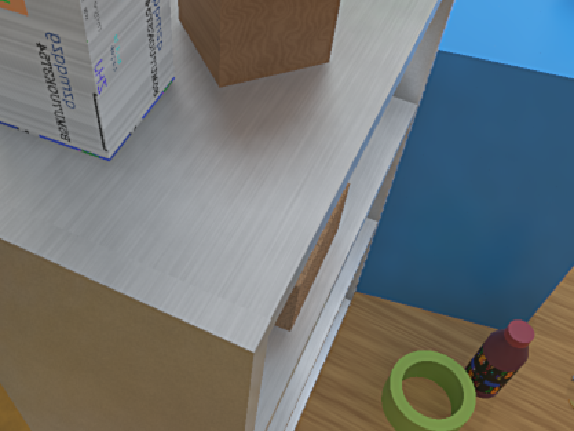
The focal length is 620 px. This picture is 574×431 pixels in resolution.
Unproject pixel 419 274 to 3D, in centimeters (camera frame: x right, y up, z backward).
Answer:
(17.5, -7.9, -82.9)

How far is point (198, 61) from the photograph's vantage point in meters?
0.324

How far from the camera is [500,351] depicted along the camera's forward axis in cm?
73.3

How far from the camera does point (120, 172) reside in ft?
0.884

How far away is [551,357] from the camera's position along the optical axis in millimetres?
856

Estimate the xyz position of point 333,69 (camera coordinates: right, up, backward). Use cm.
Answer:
(2.4, 7.7, -33.0)

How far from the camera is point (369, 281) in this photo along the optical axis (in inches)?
34.14

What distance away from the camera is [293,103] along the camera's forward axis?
1.015 feet

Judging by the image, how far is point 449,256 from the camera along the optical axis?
78.7cm

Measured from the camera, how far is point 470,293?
83.2 cm

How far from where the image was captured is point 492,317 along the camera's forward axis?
0.859 m
